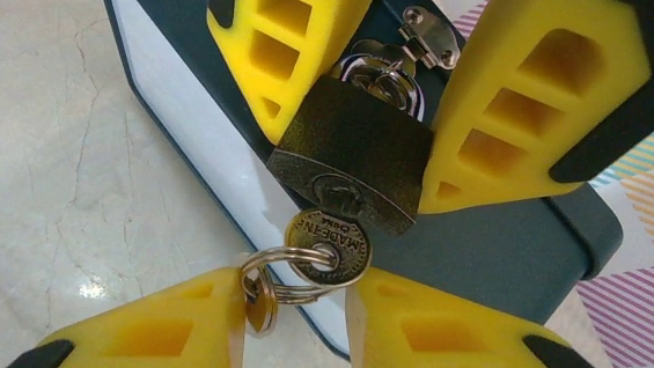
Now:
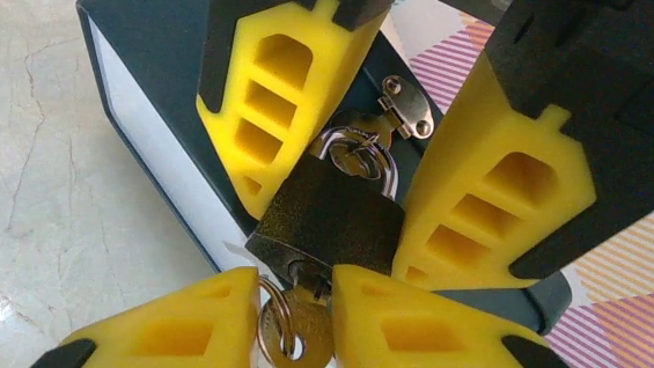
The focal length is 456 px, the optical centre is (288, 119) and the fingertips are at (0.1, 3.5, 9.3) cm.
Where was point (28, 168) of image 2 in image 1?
[87, 141]
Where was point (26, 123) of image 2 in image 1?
[81, 98]
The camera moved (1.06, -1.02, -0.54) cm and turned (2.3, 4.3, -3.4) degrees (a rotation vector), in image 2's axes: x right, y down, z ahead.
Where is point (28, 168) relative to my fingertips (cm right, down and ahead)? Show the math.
In image 1: (87, 141)
Lens distortion: small
Without the rotation = (87, 141) rotated by (-2.3, -4.3, 3.4) degrees = (43, 147)
Parallax in y = 147 − 168 = -21 px
Pixels from centre = 147 − 119 = 28 px
Depth = (focal length × move down − pixels from centre × move ahead) ÷ parallax = (456 × (-1.02) − 28 × (-0.54)) ÷ (-21) = (-465.12 − (-15.12)) ÷ (-21) = -450 ÷ (-21) = 21.4 cm
Right of the camera = (x − centre x) × depth ÷ focal length = (28 − 288) × 21.4 ÷ 456 = -12.2 cm
Down from the camera = (y − centre y) × depth ÷ focal length = (168 − 119) × 21.4 ÷ 456 = 2.3 cm
Offset = (right, down, depth) − fingertips = (-12.2, 2.3, 21.4) − (0.1, 3.5, 9.3) = (-12.3, -1.2, 12.1) cm
Between the fingers? no
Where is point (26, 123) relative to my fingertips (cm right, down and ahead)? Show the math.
In image 1: (81, 98)
Lens distortion: small
Without the rotation = (81, 98) rotated by (-2.3, -4.3, 3.4) degrees = (40, 102)
Parallax in y = 102 − 123 = -21 px
Pixels from centre = 102 − 119 = -17 px
Depth = (focal length × move down − pixels from centre × move ahead) ÷ parallax = (456 × (-1.02) − (-17) × (-0.54)) ÷ (-21) = (-465.12 − 9.18) ÷ (-21) = -474.3 ÷ (-21) = 22.6 cm
Right of the camera = (x − centre x) × depth ÷ focal length = (26 − 288) × 22.6 ÷ 456 = -13.0 cm
Down from the camera = (y − centre y) × depth ÷ focal length = (123 − 119) × 22.6 ÷ 456 = 0.2 cm
Offset = (right, down, depth) − fingertips = (-13.0, 0.2, 22.6) − (0.1, 3.5, 9.3) = (-13.1, -3.3, 13.3) cm
Between the fingers? no
